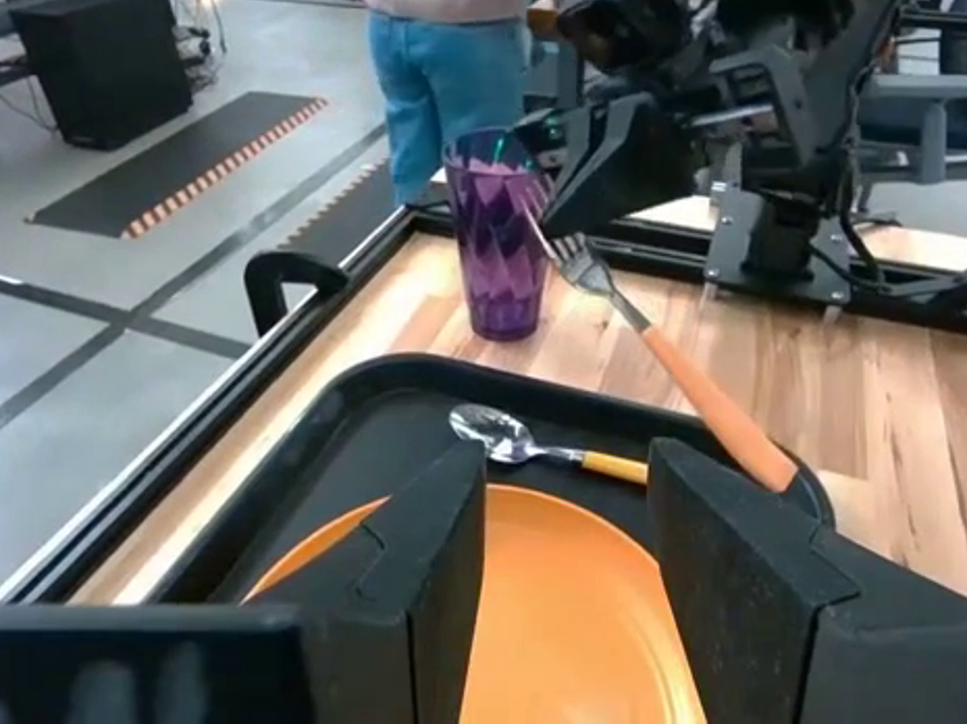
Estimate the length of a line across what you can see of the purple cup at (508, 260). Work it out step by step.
Actual span ≈ 17.1 cm
Opposite edges: (488, 129), (520, 337)
Apparent span = √((520 − 488)² + (337 − 129)²) = 210 px
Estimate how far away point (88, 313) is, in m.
2.074
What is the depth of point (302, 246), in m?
2.386
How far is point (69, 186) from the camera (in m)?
2.754
